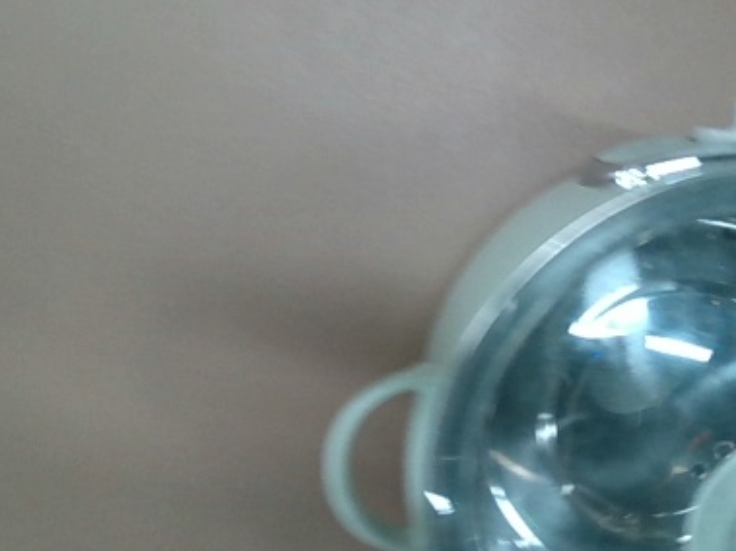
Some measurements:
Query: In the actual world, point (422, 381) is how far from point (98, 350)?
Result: That's roughly 0.208 m.
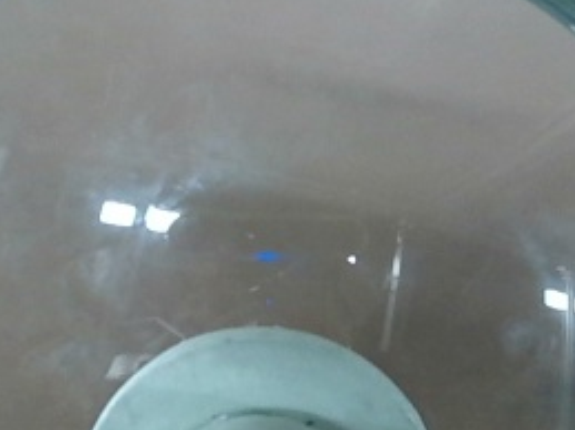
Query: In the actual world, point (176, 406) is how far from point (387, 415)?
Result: That's roughly 0.039 m.
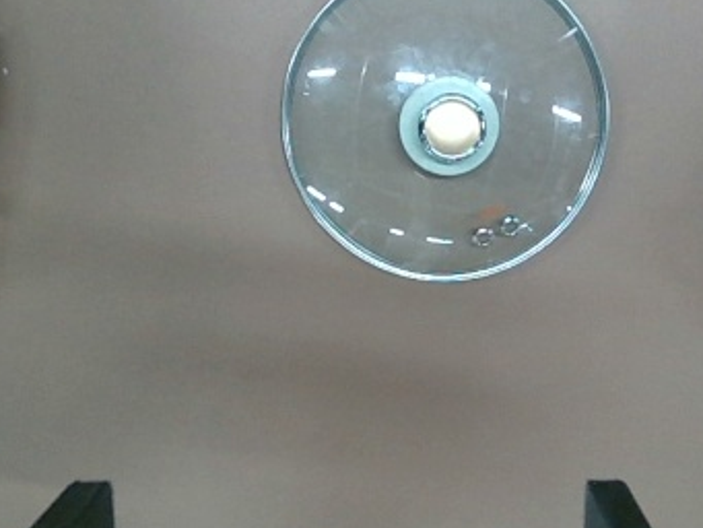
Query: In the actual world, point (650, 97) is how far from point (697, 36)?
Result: That's roughly 0.056 m.
